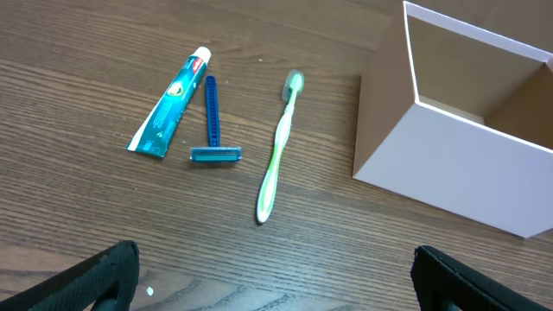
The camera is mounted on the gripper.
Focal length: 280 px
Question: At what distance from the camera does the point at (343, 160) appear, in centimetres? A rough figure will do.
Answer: 29 centimetres

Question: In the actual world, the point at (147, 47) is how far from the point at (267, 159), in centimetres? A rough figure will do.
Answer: 20 centimetres

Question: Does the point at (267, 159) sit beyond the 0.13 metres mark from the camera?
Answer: yes

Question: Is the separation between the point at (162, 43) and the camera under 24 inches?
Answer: yes

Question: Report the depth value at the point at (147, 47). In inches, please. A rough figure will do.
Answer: 13 inches

